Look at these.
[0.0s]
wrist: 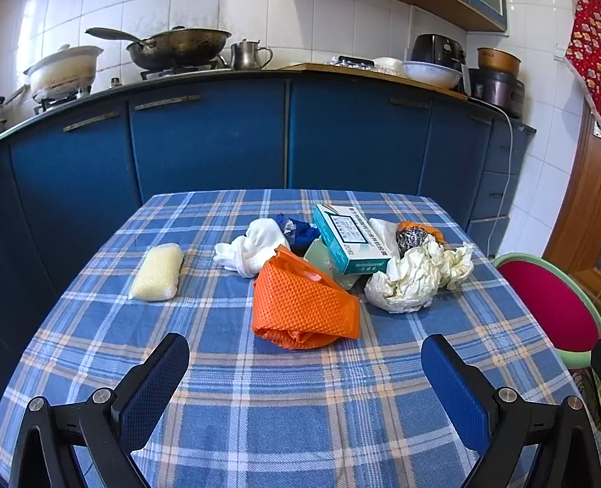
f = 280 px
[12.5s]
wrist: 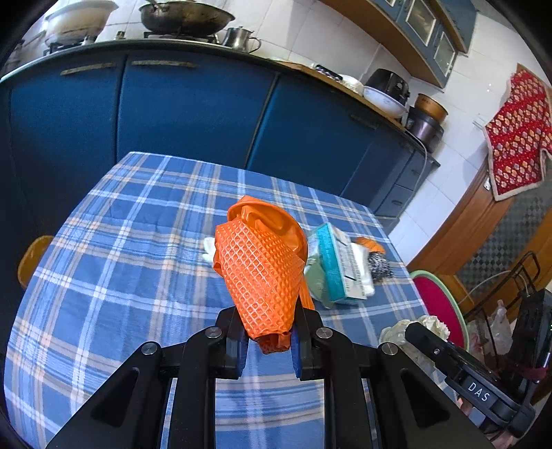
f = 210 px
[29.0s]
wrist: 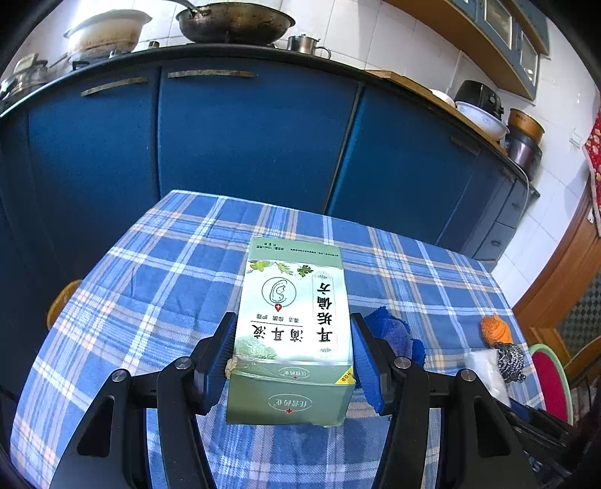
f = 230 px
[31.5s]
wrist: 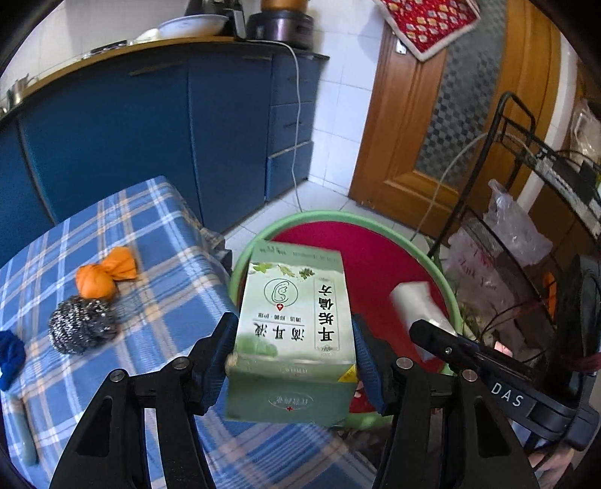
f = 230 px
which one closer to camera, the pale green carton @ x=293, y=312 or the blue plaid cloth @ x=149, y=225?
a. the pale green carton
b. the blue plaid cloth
a
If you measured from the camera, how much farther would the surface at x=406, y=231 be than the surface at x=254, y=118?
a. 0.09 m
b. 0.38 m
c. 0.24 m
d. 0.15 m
b
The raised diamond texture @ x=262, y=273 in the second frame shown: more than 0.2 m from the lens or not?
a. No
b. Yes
a
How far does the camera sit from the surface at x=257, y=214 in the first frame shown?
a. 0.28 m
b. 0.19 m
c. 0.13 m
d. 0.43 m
d
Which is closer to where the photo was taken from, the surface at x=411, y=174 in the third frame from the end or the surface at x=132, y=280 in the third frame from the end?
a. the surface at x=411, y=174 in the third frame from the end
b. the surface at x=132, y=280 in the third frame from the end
b
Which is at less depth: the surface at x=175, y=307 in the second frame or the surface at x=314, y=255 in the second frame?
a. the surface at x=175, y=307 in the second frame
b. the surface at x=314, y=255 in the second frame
a
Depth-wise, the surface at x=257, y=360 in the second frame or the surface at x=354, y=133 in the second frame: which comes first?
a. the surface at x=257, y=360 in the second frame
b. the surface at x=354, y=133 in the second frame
a
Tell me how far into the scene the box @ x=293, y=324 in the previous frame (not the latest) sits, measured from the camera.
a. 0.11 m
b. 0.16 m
a
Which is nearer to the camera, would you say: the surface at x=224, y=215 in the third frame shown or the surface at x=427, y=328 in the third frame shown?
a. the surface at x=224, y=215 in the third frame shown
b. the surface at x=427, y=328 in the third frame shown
b
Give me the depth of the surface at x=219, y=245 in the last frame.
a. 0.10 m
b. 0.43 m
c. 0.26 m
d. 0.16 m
b
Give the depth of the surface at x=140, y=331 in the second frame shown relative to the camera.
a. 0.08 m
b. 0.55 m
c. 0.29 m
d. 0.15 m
d
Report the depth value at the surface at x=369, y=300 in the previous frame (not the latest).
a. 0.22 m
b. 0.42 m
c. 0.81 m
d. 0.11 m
a
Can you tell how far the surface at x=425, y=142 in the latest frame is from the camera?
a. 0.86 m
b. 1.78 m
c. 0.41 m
a
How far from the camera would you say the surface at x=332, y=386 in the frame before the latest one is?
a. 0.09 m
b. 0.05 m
a
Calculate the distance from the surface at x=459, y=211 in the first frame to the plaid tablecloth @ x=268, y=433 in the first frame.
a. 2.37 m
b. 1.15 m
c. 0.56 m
b
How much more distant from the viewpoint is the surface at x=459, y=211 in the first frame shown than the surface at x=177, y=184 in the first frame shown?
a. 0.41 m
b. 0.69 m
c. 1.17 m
a
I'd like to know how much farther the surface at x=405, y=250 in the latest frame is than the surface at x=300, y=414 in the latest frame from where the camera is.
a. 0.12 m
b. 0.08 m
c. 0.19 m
c
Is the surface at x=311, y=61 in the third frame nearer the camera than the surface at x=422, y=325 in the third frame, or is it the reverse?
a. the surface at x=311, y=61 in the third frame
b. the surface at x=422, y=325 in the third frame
b
